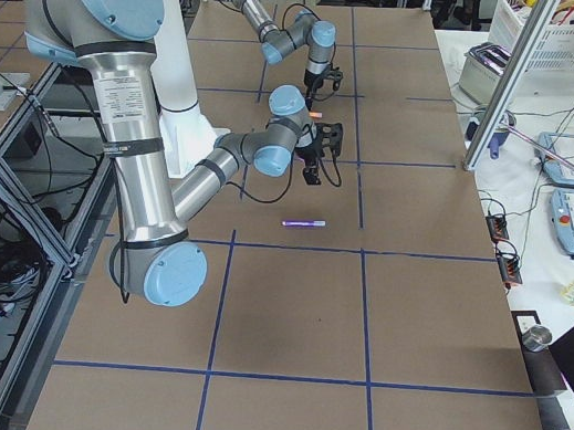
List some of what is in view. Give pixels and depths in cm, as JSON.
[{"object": "purple highlighter pen", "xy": [288, 222], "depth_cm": 129.5}, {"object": "small metal cup", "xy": [536, 338], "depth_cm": 108.5}, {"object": "aluminium frame rail", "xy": [11, 409], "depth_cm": 179.0}, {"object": "silver white toaster", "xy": [483, 65], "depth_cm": 174.1}, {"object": "clear plastic bottle", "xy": [573, 293], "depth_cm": 123.0}, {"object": "orange terminal block", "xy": [508, 264], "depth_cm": 128.7}]
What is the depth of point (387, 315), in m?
1.116
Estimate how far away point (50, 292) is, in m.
2.005
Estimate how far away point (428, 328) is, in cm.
109.3
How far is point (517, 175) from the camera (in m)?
1.578
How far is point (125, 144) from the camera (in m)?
0.628
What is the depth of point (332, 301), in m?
1.141
